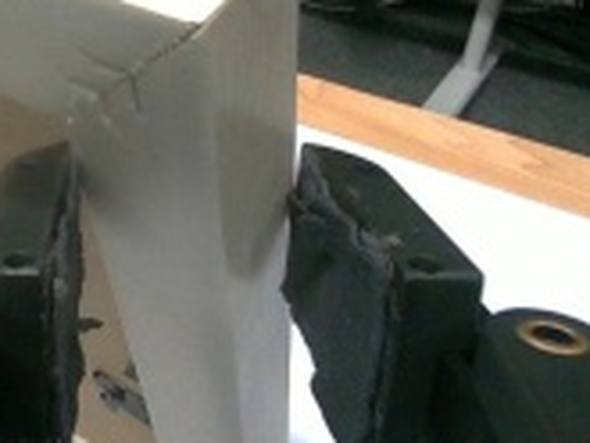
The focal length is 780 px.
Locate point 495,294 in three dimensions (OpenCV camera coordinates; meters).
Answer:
(0.076, 0.028, 0.337)

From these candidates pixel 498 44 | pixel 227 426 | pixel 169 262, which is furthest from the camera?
pixel 498 44

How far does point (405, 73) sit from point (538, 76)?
0.938 ft

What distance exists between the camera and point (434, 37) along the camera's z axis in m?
1.960

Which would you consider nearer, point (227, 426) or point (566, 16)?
point (227, 426)

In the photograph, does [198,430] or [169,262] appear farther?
[198,430]

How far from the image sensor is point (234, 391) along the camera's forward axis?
12.6 centimetres

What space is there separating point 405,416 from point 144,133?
0.039m

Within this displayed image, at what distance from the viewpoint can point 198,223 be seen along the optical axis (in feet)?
0.303

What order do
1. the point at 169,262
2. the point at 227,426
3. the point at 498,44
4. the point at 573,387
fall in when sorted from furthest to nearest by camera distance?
the point at 498,44, the point at 227,426, the point at 169,262, the point at 573,387

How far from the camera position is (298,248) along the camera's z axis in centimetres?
9.7

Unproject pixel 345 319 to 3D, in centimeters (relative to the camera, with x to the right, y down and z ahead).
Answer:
(0.5, 1.0, 8.5)

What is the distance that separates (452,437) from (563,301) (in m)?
0.278

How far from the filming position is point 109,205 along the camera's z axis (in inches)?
3.84

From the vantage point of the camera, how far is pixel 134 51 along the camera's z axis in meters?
0.076

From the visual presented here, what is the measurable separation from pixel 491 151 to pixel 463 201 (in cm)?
8.4

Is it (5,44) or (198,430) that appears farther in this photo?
(198,430)

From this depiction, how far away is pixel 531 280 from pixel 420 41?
5.480 feet

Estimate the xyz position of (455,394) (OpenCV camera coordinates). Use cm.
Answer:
(1.3, 1.5, 7.4)

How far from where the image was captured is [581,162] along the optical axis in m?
0.458

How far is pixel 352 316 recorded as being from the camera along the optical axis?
0.083 metres

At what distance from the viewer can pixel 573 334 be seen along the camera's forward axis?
7.3cm
